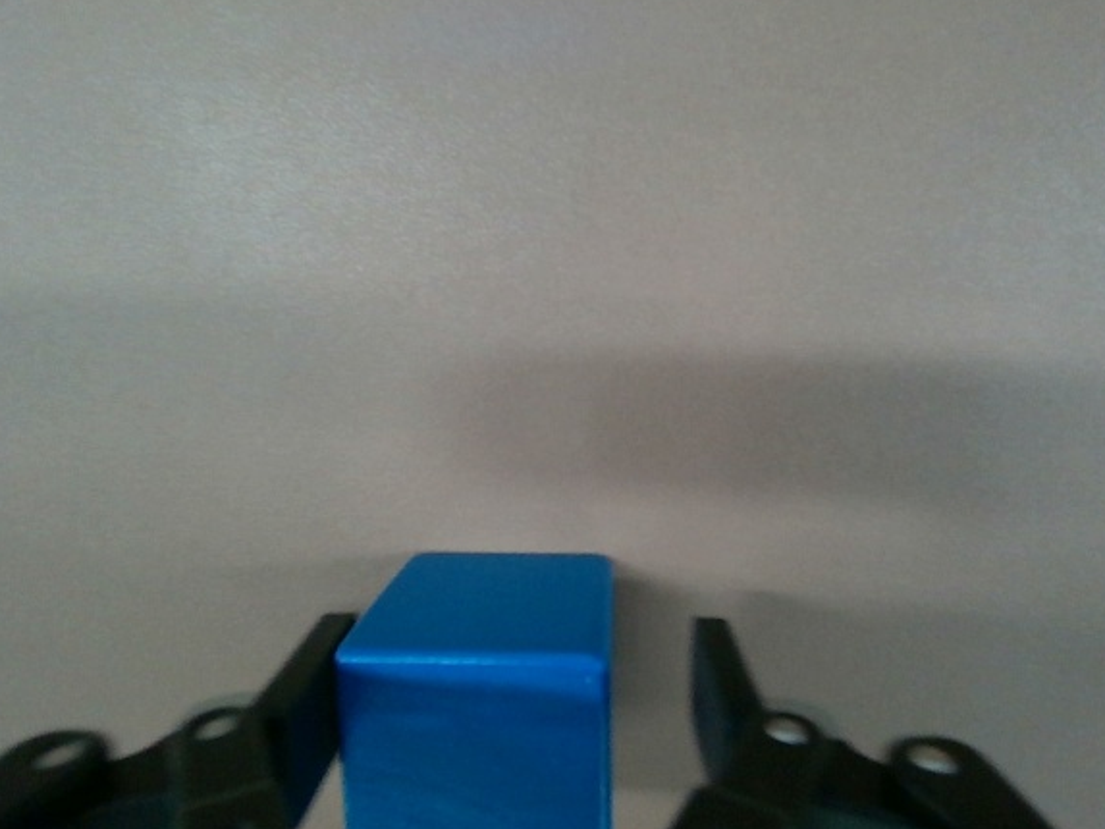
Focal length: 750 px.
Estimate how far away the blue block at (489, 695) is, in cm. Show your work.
True size ≈ 4.7 cm
Endpoints: (340, 695), (608, 695)
Size in pixels = 608 - 340 = 268 px
Distance = focal length * true size / size in pixels = 750 * 4.7 / 268 = 13.2 cm
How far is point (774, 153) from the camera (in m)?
0.162
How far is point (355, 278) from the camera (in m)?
0.171
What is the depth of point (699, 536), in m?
0.174
